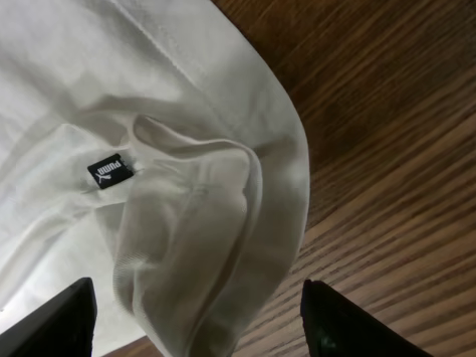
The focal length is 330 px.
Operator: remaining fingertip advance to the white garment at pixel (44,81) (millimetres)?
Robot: 86 mm
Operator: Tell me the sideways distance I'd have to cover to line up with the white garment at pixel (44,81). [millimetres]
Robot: 77 mm to the left
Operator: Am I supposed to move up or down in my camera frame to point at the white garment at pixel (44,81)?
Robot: up
